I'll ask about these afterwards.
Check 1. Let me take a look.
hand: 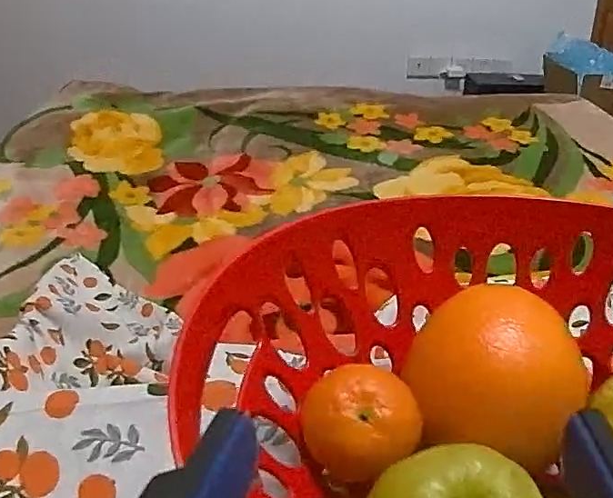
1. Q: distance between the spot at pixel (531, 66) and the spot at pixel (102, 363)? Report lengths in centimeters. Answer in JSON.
{"answer_cm": 202}
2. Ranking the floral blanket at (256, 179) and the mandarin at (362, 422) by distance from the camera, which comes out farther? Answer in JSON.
{"answer": "floral blanket"}
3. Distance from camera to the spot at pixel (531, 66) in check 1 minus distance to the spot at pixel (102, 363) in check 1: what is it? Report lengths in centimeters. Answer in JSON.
{"answer_cm": 144}
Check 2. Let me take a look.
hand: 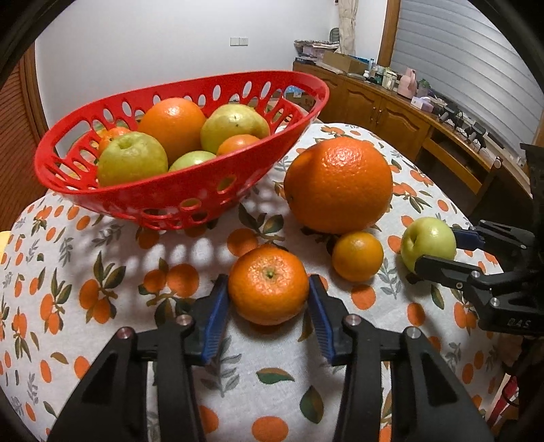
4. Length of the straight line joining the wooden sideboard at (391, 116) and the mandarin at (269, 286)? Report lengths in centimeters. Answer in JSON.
{"answer_cm": 140}
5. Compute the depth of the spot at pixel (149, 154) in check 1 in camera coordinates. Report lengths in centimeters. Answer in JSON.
{"answer_cm": 106}
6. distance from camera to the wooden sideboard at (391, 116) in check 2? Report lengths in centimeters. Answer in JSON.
{"answer_cm": 102}
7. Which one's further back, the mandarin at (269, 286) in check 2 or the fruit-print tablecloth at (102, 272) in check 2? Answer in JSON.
{"answer": "fruit-print tablecloth"}
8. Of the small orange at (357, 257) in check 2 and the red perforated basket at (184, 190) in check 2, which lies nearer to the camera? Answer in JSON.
{"answer": "red perforated basket"}
